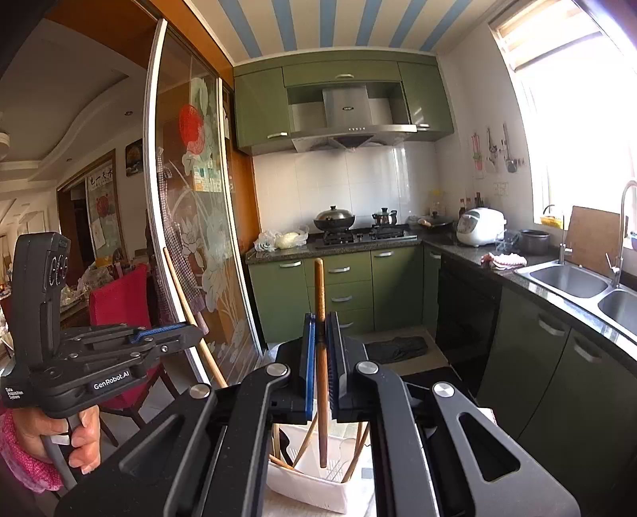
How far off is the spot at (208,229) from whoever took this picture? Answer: It's about 1.209 metres away.
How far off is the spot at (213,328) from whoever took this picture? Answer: It's about 1.125 metres away.
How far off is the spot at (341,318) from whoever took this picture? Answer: It's about 1.799 metres away.
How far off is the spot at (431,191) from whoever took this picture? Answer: It's about 2.061 metres away.
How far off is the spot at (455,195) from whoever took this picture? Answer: It's about 1.796 metres away.
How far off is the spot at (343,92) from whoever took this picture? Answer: It's about 1.590 metres away.
